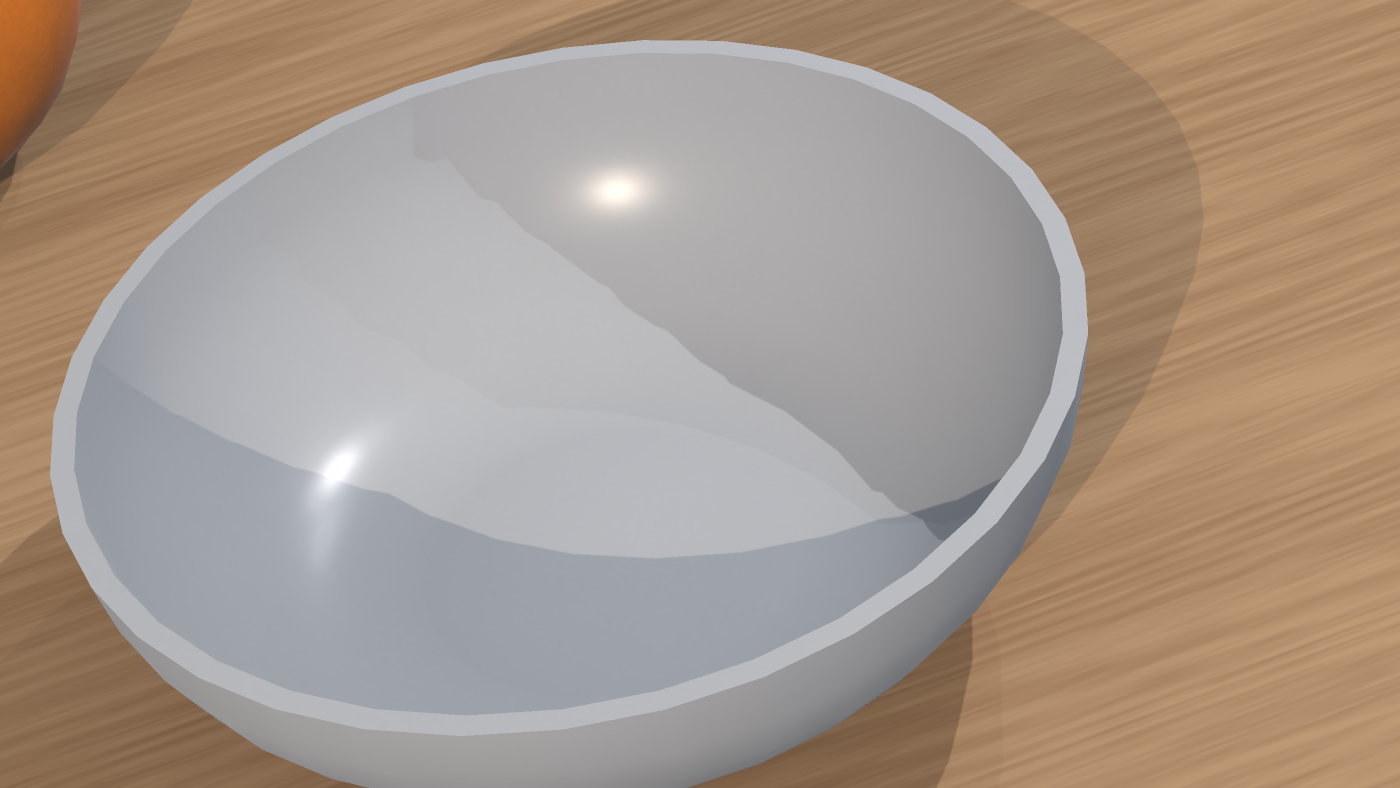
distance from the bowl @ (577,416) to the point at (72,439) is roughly 8 cm
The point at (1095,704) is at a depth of 38 cm.
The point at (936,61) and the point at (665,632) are 13 cm apart.
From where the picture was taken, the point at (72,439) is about 39 cm away.
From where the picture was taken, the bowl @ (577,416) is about 43 cm away.
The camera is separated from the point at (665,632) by 40 cm.
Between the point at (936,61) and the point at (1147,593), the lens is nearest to the point at (1147,593).
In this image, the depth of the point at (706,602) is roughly 40 cm.
